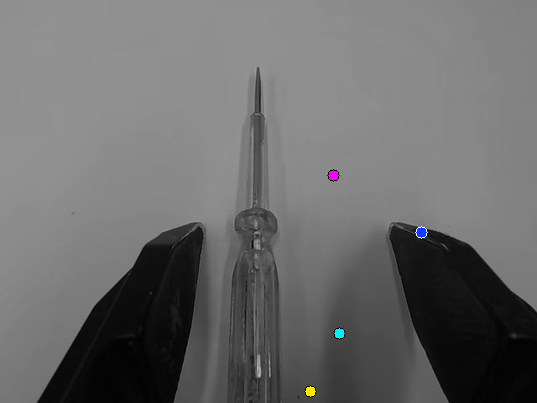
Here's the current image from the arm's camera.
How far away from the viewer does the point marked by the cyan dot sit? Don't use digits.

Nine centimetres.

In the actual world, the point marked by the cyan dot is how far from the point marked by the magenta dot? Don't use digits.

Five centimetres.

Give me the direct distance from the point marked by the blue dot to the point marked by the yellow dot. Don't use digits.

Five centimetres.

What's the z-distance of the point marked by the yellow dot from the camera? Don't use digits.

Nine centimetres.

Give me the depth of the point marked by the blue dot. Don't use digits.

Nine centimetres.

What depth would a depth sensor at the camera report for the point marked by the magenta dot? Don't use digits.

Twelve centimetres.

